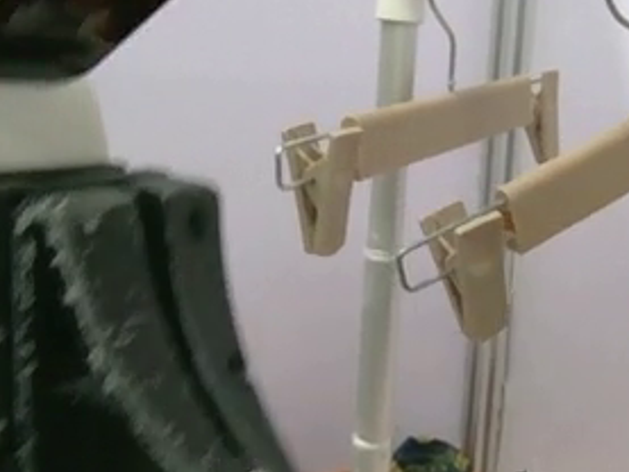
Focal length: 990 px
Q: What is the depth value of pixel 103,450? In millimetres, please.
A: About 186 mm
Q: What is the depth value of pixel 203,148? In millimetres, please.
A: About 882 mm
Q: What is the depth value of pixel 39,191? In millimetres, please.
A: About 185 mm
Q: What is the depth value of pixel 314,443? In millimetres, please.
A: About 998 mm
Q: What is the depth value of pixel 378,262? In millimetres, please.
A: About 523 mm
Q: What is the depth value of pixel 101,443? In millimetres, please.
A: About 186 mm
